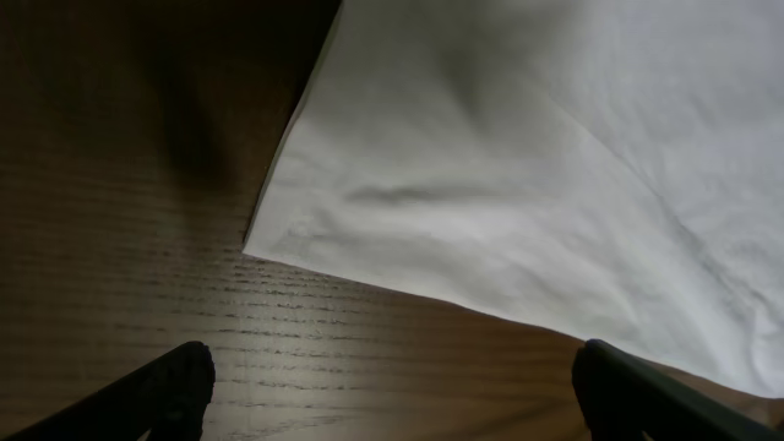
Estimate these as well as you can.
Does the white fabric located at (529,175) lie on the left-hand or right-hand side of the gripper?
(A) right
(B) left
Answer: (A)
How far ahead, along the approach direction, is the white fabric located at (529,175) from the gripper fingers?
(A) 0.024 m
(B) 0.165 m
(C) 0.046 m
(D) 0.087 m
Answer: (D)
